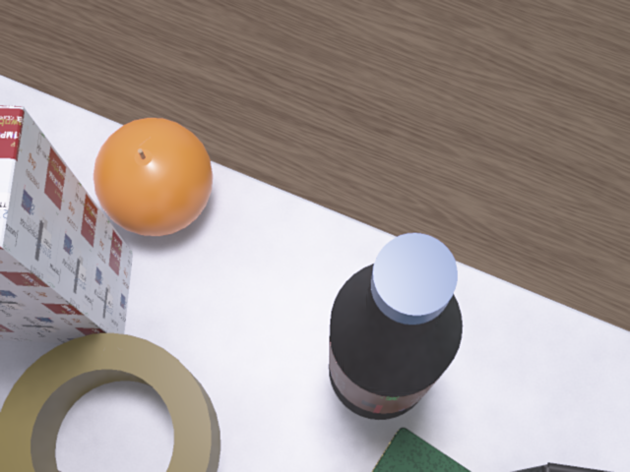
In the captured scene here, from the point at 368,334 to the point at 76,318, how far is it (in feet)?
0.563

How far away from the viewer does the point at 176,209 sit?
1.736 ft

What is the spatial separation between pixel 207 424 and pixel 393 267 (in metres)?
0.204

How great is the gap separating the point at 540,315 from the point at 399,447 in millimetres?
123

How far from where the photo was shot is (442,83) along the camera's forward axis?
5.263 feet

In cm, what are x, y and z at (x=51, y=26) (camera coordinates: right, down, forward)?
(-46.6, -37.2, 164.3)

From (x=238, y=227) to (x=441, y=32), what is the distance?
1.144 metres

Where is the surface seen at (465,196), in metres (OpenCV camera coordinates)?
(0.250, -0.066, 1.545)

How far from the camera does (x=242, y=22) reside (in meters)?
1.641

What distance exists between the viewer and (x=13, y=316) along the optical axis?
0.479m

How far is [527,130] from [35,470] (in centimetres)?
123.8

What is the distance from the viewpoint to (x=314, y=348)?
21.83 inches

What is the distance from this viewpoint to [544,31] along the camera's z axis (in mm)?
1630

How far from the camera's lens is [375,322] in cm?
36.6

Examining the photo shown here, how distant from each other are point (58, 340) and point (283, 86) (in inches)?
43.70

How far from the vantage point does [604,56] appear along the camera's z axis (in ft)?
5.299

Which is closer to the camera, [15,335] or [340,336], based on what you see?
[340,336]

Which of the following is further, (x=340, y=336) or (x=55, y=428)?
(x=55, y=428)

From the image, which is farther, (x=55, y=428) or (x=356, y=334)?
(x=55, y=428)

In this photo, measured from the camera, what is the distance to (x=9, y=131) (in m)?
0.360

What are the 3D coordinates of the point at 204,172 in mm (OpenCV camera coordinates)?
(-64, -37, 538)
